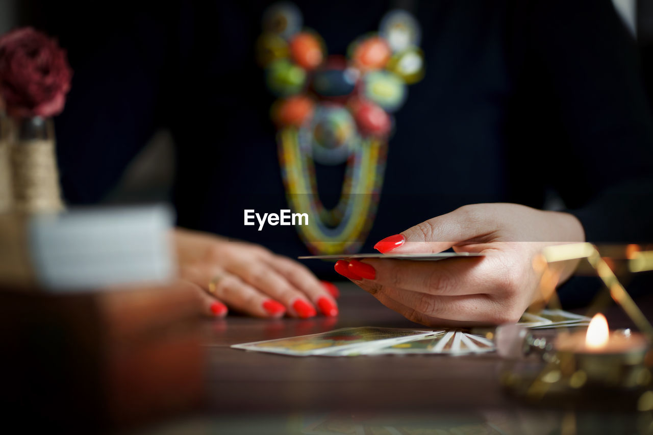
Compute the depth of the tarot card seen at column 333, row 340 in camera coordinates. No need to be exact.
About 48 cm
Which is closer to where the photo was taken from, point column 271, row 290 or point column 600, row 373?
Point column 600, row 373
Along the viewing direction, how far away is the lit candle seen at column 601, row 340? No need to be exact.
About 40 cm
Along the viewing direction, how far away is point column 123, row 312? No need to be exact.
About 35 cm
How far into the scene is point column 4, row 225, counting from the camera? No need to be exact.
About 36 cm
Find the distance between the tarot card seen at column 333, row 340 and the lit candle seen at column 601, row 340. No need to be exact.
About 15 cm
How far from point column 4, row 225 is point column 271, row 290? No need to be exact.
About 28 cm
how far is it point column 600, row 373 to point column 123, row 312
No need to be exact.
About 21 cm
